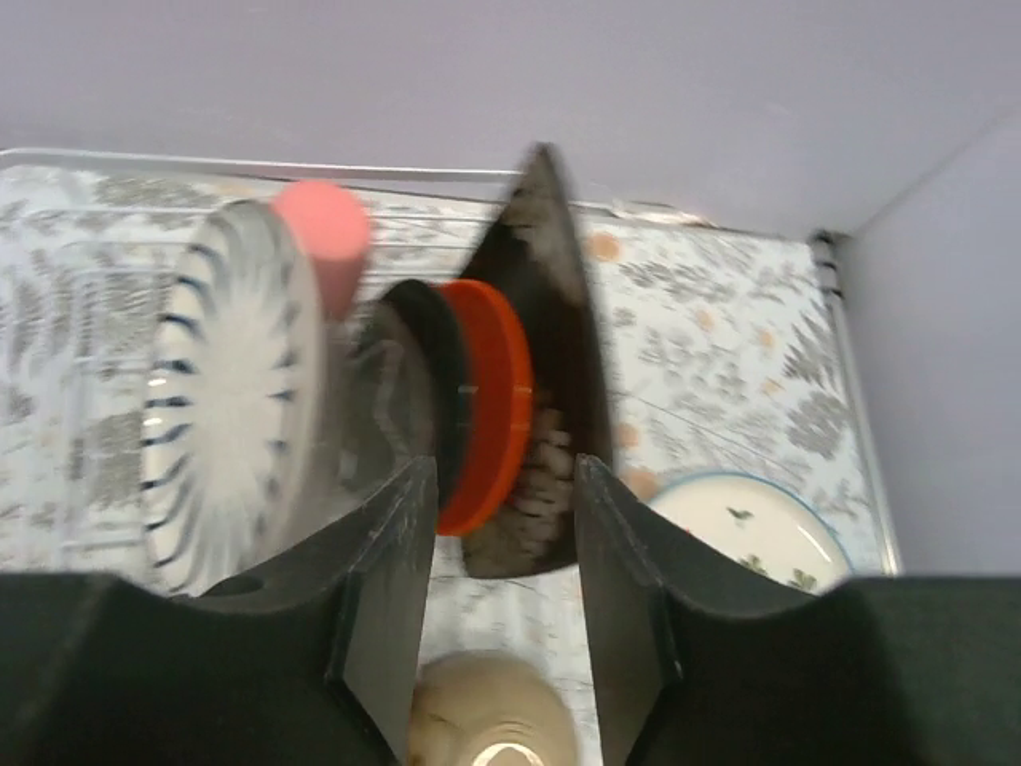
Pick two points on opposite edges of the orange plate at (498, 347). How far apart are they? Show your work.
Actual span ~ 13.1 cm
Edge pixels: (484, 522), (486, 283)
Span in the image = sqrt((486 - 484)**2 + (522 - 283)**2) = 239 px
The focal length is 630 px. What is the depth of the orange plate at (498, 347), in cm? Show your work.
Depth = focal length * actual span / span in the image = 630 * 13.1 / 239 = 34.5 cm
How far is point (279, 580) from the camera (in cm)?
7.6
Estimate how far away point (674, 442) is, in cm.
48.7
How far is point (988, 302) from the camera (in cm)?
47.7
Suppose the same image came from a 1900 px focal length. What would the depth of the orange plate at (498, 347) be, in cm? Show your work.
Depth = focal length * actual span / span in the image = 1900 * 13.1 / 239 = 104.1 cm
